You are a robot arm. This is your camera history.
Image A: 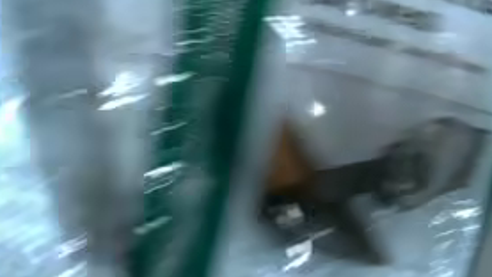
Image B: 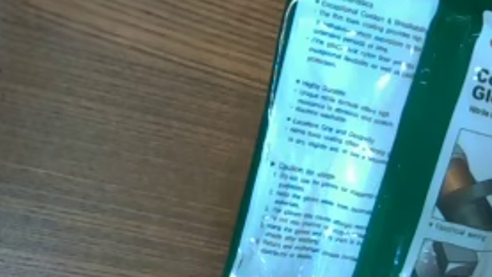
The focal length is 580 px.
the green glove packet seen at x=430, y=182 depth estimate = 22.9 cm
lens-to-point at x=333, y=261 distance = 23.4 cm
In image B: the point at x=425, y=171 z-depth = 22.8 cm
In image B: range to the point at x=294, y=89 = 22.3 cm
